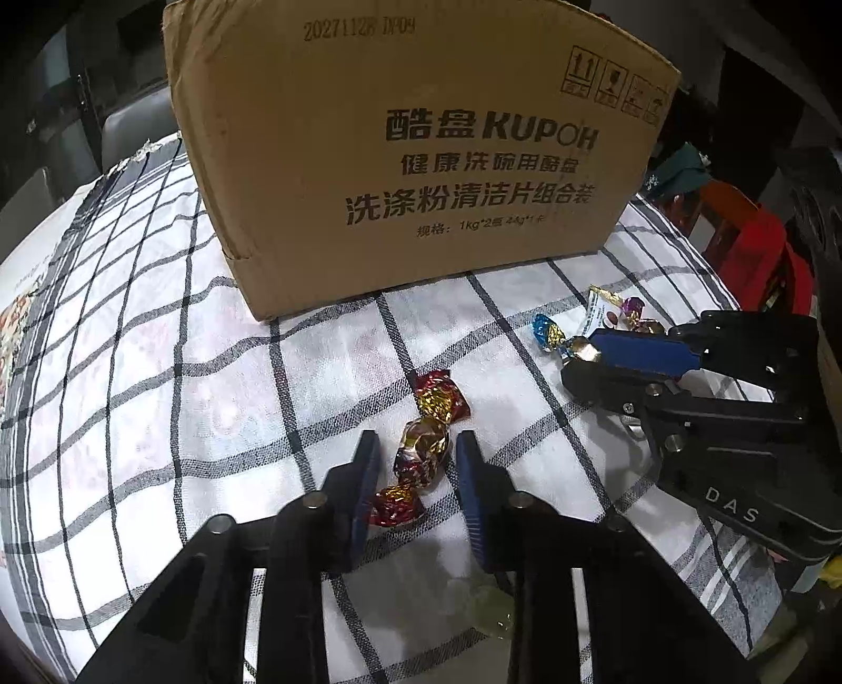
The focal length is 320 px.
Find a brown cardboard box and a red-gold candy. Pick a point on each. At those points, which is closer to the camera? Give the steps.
Brown cardboard box: pixel (367, 146), depth ≈ 9.1 cm
Red-gold candy: pixel (440, 400), depth ≈ 13.1 cm
Depths: 9.1 < 13.1
Closer: brown cardboard box
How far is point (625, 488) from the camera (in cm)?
12.1
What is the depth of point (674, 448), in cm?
7.0
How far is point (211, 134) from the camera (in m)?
0.065
